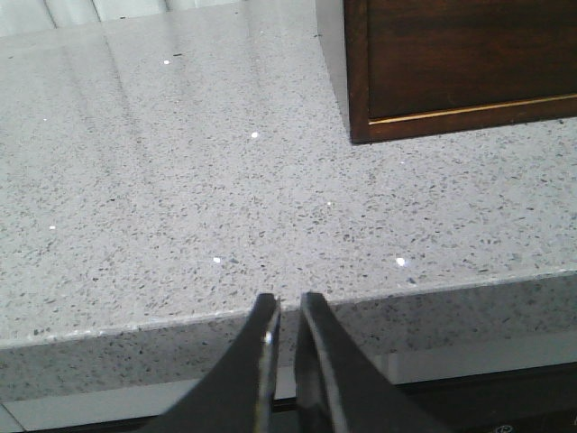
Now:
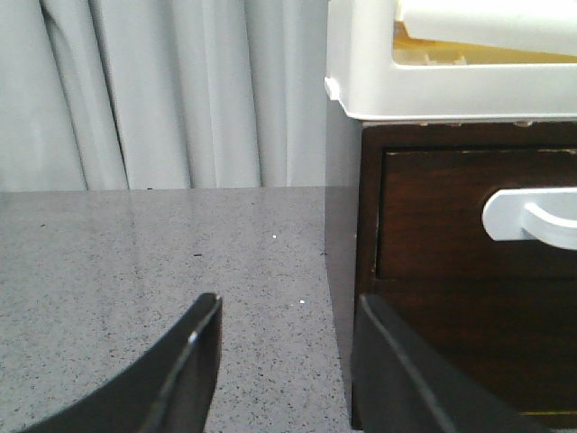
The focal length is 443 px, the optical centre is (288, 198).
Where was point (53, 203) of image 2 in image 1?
[20, 41]
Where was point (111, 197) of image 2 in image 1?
[81, 28]
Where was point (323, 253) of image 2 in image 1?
[316, 35]
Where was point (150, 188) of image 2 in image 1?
[122, 17]
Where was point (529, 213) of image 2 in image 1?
out of view
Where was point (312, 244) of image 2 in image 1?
[304, 31]
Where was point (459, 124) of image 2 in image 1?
out of view
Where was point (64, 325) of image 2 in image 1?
[38, 118]
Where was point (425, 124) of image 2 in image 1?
out of view
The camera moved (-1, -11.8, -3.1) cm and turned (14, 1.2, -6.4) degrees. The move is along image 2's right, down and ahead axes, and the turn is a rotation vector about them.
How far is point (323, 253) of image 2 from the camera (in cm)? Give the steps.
Match in image 1: (316, 35)
Lens distortion: small
With the camera's turn undone = (316, 35) rotated by (-14, -1.2, 6.4) degrees = (317, 153)
Disparity in y = 153 - 253 = -100 px
Pixels from centre = 153 - 198 = -45 px
Depth = (focal length * move down - pixels from centre * move ahead) / disparity = (443 * (-11.8) - (-45) * (-3.1)) / (-100) = (-5227.4 - 139.5) / (-100) = -5366.9 / (-100) = 53.7 cm
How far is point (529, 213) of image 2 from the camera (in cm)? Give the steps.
Match in image 1: out of view, so can't triangulate
Depth by eye: about 23.6 cm
